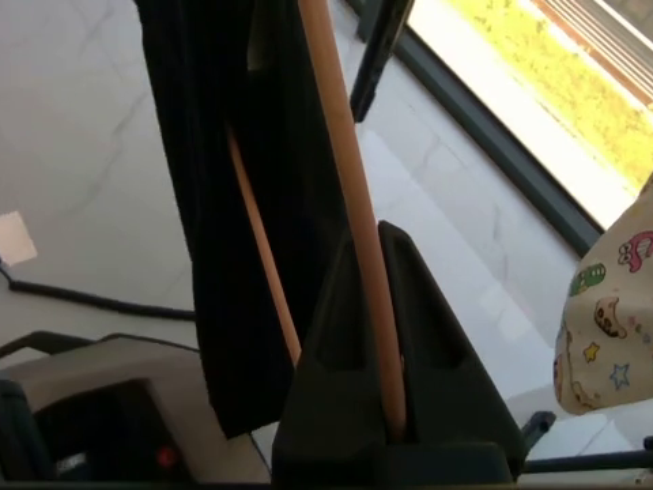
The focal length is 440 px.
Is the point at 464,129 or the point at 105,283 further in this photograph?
the point at 464,129

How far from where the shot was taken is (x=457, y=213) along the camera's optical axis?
1.31 meters

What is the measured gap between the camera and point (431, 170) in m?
1.37

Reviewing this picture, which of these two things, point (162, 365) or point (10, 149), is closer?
point (162, 365)

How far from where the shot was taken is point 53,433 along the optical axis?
2.314 ft

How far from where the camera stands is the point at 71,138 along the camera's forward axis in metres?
1.12

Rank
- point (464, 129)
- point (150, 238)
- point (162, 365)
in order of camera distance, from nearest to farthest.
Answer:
point (162, 365) < point (150, 238) < point (464, 129)

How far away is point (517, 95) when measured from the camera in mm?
1416

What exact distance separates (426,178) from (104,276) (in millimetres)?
928

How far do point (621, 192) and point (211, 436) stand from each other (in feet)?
4.28

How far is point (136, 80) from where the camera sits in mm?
1234

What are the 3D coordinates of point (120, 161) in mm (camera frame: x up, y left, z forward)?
(213, 524, 1122)

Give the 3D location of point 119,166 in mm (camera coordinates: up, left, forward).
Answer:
(197, 523, 1113)

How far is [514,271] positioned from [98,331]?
3.561ft

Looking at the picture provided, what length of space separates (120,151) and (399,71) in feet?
3.15

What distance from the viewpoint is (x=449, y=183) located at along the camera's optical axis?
1.36 meters

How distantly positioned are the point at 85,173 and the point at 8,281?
0.30m

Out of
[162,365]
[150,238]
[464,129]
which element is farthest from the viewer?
[464,129]

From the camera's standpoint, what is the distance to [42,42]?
1.24m

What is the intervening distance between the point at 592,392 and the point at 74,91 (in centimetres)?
133.5

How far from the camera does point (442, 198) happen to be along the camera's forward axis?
133.0cm

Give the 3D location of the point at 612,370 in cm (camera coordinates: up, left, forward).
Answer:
(-13.0, -29.5, 44.0)
